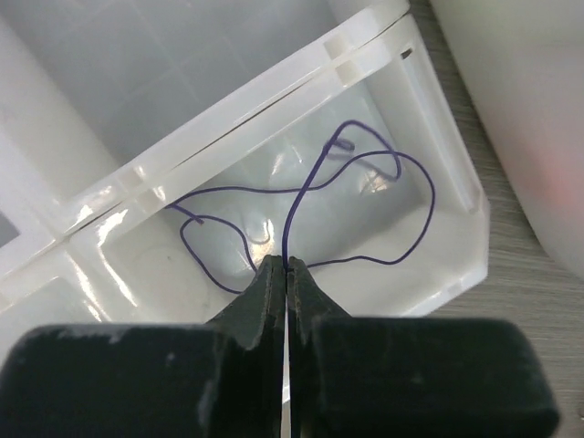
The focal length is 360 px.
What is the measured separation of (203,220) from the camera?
0.217 m

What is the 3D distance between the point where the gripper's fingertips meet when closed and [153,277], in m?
0.059

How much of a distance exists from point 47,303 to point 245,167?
4.66 inches

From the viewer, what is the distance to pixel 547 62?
0.134 m

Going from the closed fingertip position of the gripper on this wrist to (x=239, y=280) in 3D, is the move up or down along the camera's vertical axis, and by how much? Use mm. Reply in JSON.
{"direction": "down", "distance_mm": 21}

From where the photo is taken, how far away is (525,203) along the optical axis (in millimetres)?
231

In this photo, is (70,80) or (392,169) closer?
(70,80)

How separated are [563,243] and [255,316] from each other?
213mm

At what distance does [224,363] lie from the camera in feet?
0.111

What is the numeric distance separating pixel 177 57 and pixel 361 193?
0.132 meters

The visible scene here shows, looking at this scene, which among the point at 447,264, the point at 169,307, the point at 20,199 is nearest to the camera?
the point at 20,199

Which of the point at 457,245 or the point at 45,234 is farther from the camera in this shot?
the point at 457,245

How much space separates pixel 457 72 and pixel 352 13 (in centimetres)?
7.8

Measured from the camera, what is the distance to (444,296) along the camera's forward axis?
17.0cm

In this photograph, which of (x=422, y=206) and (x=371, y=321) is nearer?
(x=371, y=321)

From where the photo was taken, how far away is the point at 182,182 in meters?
0.135

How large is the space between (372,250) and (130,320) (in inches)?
5.80

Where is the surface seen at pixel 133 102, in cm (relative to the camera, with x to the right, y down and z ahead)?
(-8.7, -6.4, 19.3)

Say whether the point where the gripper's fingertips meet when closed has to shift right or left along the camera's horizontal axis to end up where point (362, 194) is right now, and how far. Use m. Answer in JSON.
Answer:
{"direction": "right", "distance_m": 0.048}

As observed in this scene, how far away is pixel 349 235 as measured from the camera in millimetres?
236

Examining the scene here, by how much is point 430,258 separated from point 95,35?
210 mm

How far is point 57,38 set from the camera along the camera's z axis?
7.06 inches

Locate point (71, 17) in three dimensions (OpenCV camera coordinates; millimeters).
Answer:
(-111, -102, 177)

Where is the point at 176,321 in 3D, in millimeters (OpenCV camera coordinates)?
(-50, 44, 155)

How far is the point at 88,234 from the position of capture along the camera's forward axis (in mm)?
135

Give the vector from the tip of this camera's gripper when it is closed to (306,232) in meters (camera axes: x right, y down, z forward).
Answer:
(0.012, -0.011, 0.081)

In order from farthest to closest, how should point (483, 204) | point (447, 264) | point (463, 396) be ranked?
point (483, 204), point (447, 264), point (463, 396)
